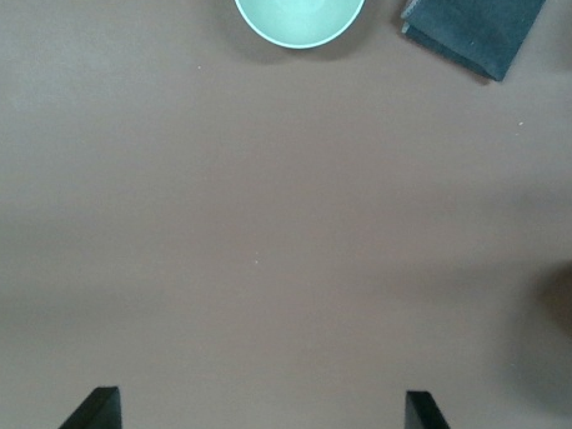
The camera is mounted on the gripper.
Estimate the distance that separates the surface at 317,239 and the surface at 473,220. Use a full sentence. The distance of the surface at 317,239 from the surface at 473,220 is about 0.169 m.
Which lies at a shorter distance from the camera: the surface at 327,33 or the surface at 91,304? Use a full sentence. From the camera's viewpoint, the closer of the surface at 327,33 and the surface at 91,304 is the surface at 327,33.
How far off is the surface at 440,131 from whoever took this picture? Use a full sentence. Looking through the camera, the surface at 440,131 is about 0.495 m away.
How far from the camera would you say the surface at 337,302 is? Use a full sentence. Measured from the camera, the surface at 337,302 is 0.541 m away.
